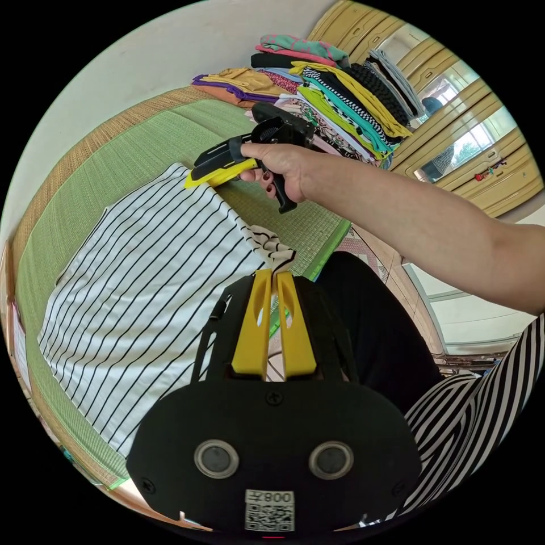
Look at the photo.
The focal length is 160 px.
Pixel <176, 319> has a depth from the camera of 309 mm.
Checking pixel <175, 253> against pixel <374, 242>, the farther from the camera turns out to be pixel <374, 242>.
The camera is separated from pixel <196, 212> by 370 mm.
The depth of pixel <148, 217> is 329 mm.
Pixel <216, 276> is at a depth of 356 mm.
